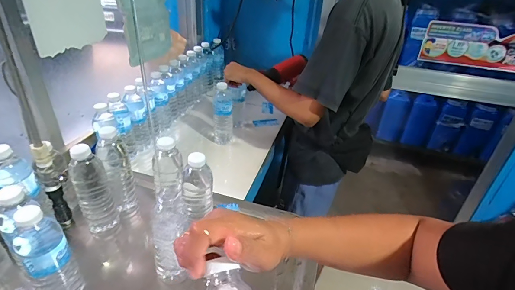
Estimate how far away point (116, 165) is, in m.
0.623
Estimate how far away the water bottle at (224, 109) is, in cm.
96.5
